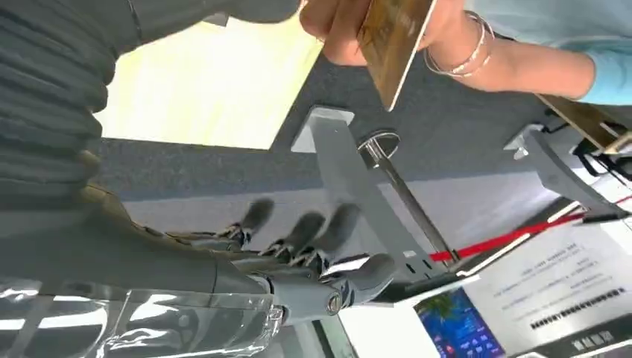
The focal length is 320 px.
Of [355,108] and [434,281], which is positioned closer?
[434,281]

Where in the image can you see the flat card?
(394, 45)

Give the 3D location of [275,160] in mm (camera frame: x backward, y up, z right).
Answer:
(-1809, 114, -229)

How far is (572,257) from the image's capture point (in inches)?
207.34

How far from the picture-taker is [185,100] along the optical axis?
48.9 cm

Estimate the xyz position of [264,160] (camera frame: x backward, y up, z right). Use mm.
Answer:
(-1775, 112, -282)

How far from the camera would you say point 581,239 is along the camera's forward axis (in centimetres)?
518.0

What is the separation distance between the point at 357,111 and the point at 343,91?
0.612ft

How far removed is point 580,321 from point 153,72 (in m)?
6.930

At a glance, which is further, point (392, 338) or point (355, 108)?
point (392, 338)

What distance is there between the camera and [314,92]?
151.8 cm

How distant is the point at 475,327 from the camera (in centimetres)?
635.0

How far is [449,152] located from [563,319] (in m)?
4.867

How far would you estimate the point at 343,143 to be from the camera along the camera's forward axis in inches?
62.27

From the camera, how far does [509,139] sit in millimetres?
2792

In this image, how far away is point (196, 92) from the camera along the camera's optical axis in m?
0.487

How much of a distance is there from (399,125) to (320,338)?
2355mm

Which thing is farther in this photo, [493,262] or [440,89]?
[493,262]
